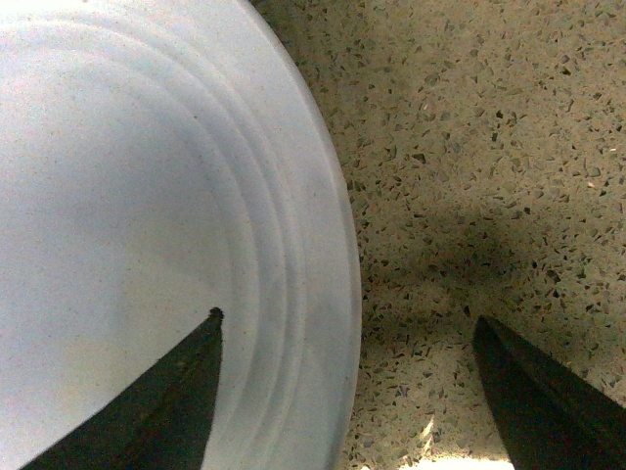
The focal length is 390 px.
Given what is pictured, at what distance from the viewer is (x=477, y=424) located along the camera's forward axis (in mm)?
108

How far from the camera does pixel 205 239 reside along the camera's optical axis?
0.115 metres

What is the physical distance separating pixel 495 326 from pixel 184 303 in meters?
0.086

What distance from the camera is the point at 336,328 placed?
95 millimetres

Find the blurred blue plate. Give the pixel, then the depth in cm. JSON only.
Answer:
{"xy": [148, 196], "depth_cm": 11.9}

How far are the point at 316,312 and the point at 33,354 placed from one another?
93 millimetres

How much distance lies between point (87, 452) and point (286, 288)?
2.35 inches

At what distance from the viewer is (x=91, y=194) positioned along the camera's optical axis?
12.2cm

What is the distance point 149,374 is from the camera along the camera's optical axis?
2.94 inches

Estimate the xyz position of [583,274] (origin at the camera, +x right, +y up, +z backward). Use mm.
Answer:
(75, -10, -106)

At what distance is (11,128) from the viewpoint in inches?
5.00

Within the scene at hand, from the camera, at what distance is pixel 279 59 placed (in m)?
0.100

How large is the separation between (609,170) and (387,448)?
100 mm

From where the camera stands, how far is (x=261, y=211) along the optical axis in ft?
0.355

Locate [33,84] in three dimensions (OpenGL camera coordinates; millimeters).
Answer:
(-91, 51, -126)
